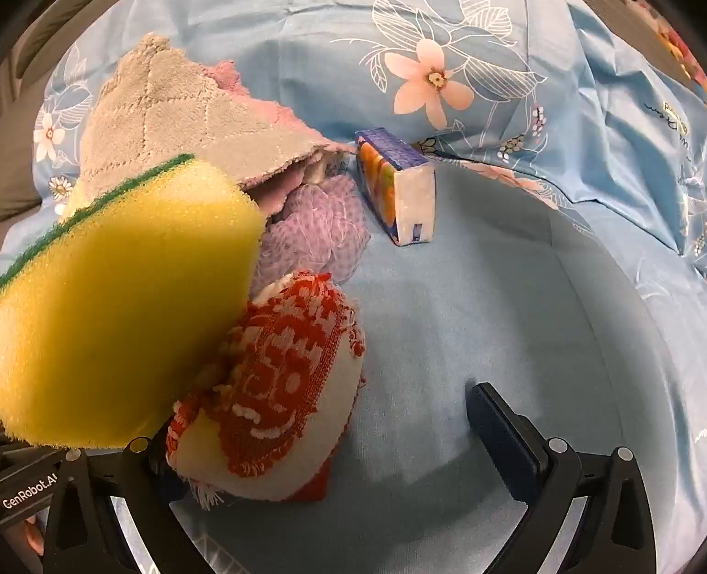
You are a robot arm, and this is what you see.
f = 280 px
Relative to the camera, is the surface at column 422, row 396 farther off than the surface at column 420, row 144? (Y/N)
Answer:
N
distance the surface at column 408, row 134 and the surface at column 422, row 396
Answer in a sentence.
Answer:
Going straight from the surface at column 408, row 134 to the surface at column 422, row 396 covers 25.1 cm.
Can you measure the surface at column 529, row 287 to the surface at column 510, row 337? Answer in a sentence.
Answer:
A string stretched from the surface at column 529, row 287 to the surface at column 510, row 337 would measure 4.4 cm.
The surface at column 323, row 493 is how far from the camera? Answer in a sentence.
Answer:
Relative to the camera, the surface at column 323, row 493 sits at a depth of 7.8 cm.
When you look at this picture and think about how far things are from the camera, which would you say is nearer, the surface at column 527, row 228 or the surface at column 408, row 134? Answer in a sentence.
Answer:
When the surface at column 527, row 228 and the surface at column 408, row 134 are compared by distance to the camera, the closer is the surface at column 527, row 228.
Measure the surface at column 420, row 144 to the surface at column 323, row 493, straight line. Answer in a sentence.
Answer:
The estimated distance from the surface at column 323, row 493 to the surface at column 420, row 144 is 30.7 cm.
